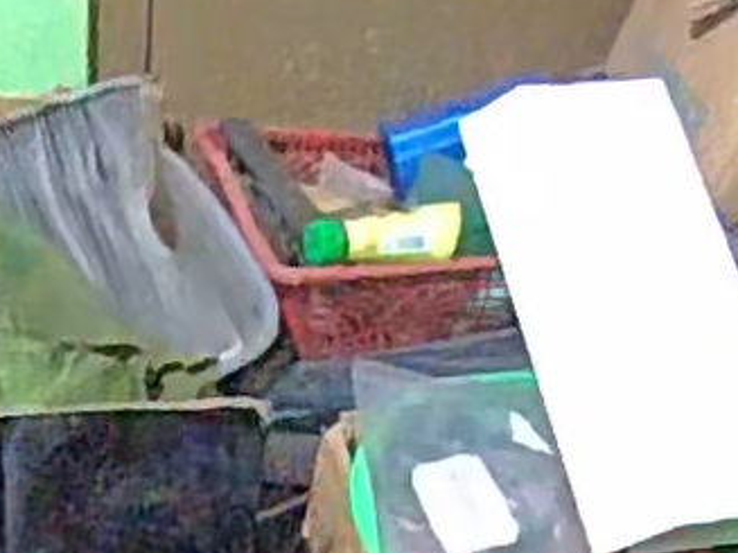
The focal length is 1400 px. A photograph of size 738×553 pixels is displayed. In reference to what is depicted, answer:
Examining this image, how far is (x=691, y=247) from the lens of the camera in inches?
36.62

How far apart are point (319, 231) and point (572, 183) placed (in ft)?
0.57

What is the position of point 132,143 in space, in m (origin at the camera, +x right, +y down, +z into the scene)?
(-0.156, -0.087, 0.927)

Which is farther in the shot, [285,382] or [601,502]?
[285,382]

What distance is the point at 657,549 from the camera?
0.87 metres

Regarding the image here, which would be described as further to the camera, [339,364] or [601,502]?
[339,364]

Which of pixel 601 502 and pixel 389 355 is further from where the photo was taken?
pixel 389 355

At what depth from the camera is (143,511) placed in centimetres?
89.0

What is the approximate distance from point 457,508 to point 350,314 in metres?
0.21

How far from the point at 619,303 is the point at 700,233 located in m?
0.07

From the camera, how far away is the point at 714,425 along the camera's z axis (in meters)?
0.88

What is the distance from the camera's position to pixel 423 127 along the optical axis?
3.588ft

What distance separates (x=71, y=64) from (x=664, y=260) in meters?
0.47

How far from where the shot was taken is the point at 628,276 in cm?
93.1

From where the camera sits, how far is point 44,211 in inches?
34.63

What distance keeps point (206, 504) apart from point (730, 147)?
17.30 inches

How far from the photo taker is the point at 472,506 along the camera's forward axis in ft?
2.80

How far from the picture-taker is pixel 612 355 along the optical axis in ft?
3.00

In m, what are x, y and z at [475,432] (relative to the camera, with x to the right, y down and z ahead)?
(0.070, 0.103, 0.924)

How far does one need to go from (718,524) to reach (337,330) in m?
0.30

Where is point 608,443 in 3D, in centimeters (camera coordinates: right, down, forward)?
(15.2, 10.6, 88.9)
